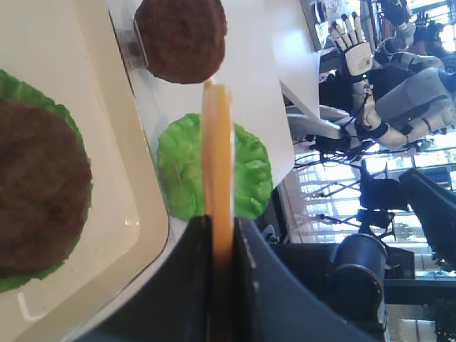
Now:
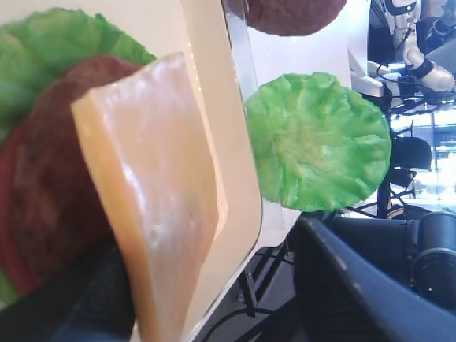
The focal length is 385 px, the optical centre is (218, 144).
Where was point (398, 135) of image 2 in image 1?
[374, 178]
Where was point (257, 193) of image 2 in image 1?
[163, 212]
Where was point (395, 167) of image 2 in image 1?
[375, 209]
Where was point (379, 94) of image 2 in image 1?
[337, 136]
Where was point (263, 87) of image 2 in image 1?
[172, 125]
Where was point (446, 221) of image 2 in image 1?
[361, 240]
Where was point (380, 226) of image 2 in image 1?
[306, 249]
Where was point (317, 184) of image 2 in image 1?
hidden
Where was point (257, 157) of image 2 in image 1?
[168, 183]
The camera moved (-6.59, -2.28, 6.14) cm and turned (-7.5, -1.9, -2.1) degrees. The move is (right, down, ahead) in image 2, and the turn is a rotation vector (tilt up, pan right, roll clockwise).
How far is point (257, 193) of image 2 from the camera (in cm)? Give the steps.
In image 1: (163, 212)
Lens distortion: small
Corrected for the turn = (163, 212) rotated by (7.5, 1.9, 2.1) degrees = (175, 159)
Disparity in x = 175 − 257 = -82 px
Pixels from centre = 175 − 218 = -43 px
Depth = (focal length × move right − pixels from centre × move ahead) ÷ disparity = (385 × (-6.59) − (-43) × 6.14) ÷ (-82) = (-2537.15 − (-264.02)) ÷ (-82) = -2273.13 ÷ (-82) = 27.7 cm
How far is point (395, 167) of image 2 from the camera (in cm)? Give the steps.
In image 1: (375, 209)
Lens distortion: small
Corrected for the turn = (375, 209) rotated by (7.5, 1.9, 2.1) degrees = (386, 164)
Disparity in x = 386 − 395 = -9 px, too small to triangulate
Estimated depth ≈ 349.5 cm
